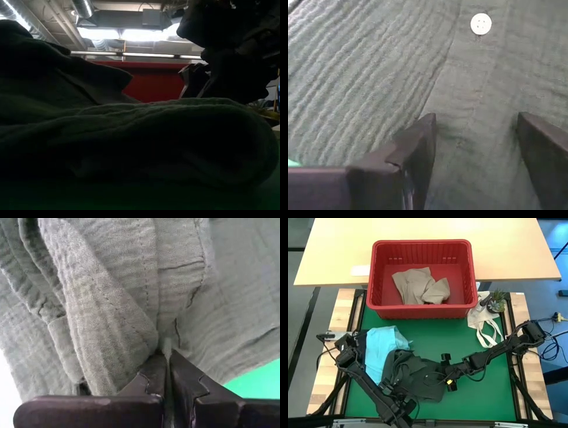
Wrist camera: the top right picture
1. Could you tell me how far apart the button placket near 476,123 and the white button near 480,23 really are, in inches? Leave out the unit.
2.1
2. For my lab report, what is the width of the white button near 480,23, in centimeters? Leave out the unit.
1.1
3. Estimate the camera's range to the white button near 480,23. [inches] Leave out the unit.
4.6
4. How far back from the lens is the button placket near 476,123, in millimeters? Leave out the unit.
103
